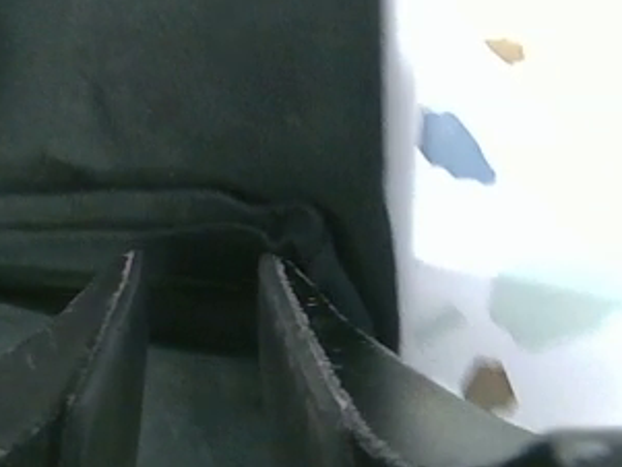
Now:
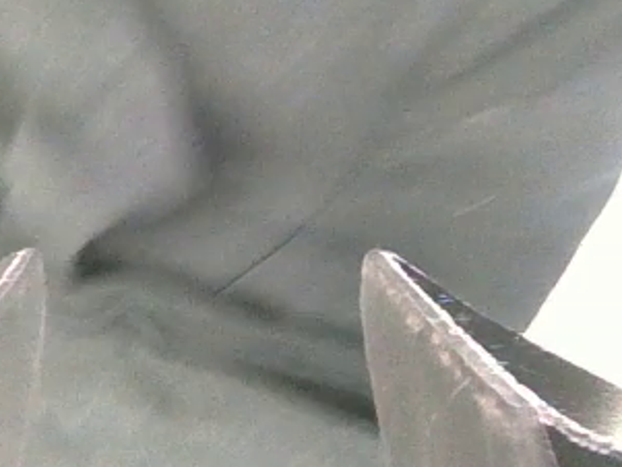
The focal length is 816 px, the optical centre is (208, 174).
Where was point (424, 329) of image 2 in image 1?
on the gripper
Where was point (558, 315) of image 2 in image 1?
out of view
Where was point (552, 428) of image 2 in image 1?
on the gripper
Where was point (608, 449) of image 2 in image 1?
on the gripper
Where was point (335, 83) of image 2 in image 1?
out of view
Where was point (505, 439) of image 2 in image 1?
on the gripper
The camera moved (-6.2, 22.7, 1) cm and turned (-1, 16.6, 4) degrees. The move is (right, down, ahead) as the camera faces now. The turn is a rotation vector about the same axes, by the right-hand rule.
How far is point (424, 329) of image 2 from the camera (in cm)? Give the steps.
Same point in image 1: it moves with the camera, so can't triangulate
Depth by eye ≈ 10.8 cm
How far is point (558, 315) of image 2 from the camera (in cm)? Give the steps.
Same point in image 1: out of view, so can't triangulate
Depth by eye ≈ 20.0 cm
